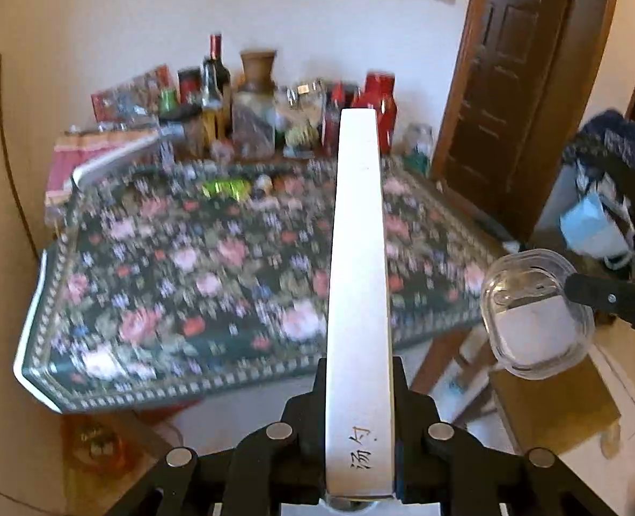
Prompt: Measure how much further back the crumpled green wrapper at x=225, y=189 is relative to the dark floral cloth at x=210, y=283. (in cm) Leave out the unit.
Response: 17.6

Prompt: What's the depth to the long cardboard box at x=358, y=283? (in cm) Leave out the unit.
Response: 9.4

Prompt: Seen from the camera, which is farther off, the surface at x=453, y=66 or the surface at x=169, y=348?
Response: surface at x=453, y=66

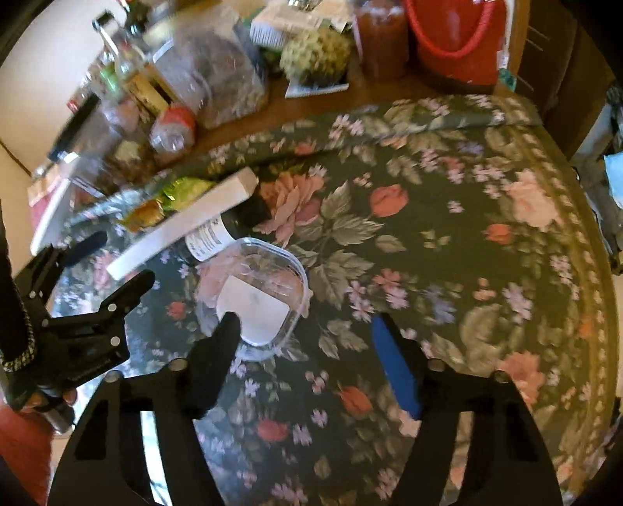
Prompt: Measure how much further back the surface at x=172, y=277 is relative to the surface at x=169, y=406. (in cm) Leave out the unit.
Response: 13.4

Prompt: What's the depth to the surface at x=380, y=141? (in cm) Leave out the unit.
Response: 17.0

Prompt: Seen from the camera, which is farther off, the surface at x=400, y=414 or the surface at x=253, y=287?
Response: surface at x=253, y=287

